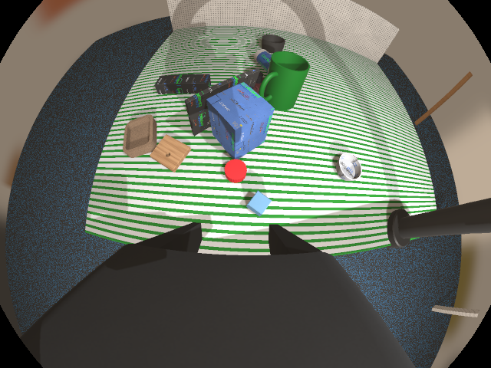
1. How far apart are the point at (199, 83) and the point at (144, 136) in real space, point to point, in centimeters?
16.0
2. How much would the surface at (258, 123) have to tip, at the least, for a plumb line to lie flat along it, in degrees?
0
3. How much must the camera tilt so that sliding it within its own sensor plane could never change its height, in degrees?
18
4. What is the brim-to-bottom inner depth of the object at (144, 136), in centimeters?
1.5
